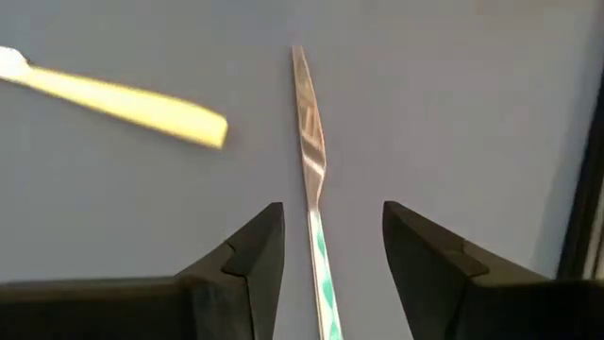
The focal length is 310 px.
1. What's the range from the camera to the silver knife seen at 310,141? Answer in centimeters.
Its depth is about 21 centimeters.
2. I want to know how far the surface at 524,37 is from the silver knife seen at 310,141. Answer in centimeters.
That's roughly 22 centimeters.
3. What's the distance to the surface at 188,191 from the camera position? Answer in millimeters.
193 millimeters.
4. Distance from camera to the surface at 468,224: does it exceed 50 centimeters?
nope
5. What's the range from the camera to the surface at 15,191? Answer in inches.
That's 7 inches.
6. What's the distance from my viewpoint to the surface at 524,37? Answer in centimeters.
It's roughly 26 centimeters from the lens.
